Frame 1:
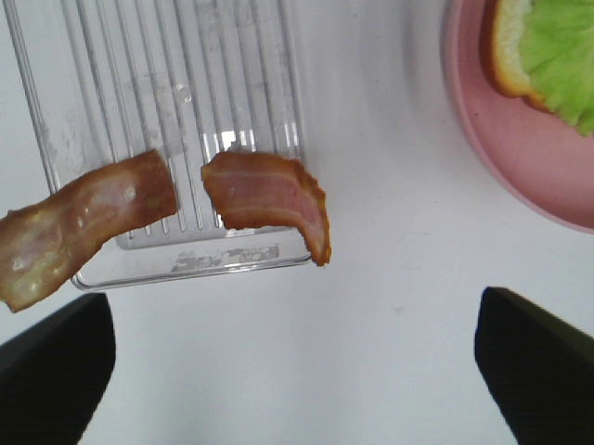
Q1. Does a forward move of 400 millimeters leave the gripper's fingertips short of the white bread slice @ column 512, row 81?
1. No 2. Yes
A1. 1. No

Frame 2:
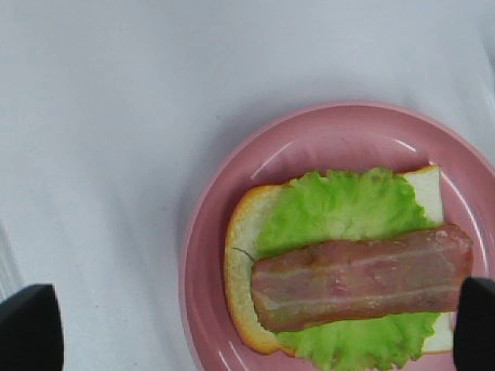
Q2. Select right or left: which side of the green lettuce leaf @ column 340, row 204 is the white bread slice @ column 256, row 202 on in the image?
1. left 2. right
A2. 1. left

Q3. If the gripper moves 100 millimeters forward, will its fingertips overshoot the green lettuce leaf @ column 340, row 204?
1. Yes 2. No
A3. 2. No

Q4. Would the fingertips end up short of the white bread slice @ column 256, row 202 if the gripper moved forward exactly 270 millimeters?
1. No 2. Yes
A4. 1. No

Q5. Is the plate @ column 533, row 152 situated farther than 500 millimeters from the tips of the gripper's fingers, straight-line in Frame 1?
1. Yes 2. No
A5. 2. No

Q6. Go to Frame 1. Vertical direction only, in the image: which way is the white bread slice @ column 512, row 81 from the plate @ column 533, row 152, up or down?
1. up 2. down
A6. 1. up

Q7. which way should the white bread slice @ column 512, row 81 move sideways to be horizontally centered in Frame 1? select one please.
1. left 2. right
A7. 1. left

